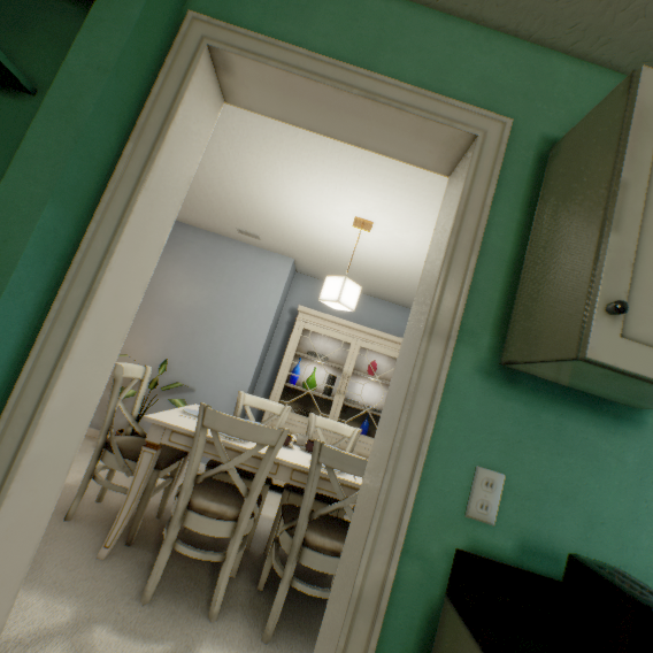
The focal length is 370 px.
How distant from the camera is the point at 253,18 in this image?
3.72 feet

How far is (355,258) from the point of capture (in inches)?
142

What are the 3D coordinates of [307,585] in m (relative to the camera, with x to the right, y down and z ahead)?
(-0.09, 1.28, 1.85)

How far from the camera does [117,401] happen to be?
2.40 meters

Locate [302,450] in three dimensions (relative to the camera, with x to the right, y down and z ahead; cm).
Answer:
(-16, 85, 256)

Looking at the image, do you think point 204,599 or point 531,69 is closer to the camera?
point 531,69

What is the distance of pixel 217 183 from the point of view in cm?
296

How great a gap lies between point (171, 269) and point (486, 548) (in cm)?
408

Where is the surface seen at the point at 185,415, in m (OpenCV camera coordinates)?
(-0.93, 0.59, 2.47)

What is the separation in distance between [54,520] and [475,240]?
2.76 meters

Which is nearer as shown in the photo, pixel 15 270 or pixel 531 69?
pixel 15 270

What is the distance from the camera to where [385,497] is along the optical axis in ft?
3.09

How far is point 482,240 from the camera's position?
1069 millimetres

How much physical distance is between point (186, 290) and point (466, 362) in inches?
147

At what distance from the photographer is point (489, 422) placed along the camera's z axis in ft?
3.27

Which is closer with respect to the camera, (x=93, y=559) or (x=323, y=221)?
(x=93, y=559)

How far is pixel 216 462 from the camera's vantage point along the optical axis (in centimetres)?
266

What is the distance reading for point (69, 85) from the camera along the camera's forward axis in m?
0.93

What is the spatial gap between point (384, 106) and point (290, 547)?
2.03 metres

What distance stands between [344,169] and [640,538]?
209 cm

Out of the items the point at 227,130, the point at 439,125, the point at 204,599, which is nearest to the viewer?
the point at 439,125

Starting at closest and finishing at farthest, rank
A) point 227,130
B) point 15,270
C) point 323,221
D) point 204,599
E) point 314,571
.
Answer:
point 15,270 → point 204,599 → point 227,130 → point 314,571 → point 323,221

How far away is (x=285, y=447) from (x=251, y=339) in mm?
1879
